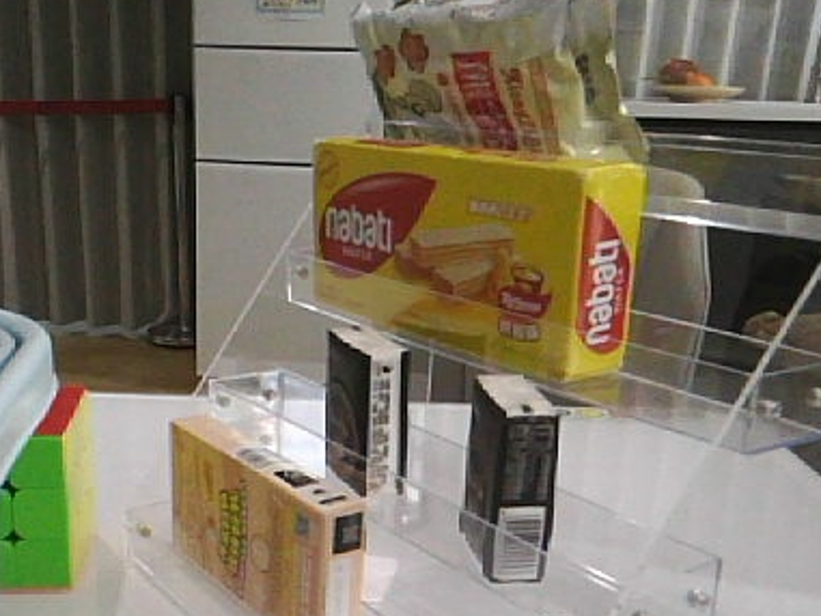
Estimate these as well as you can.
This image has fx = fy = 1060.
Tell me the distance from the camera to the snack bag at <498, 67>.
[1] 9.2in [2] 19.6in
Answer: 2
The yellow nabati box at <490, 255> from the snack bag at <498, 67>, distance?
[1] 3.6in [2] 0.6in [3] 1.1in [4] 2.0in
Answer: 1
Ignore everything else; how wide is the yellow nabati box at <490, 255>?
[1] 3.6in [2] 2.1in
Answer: 1
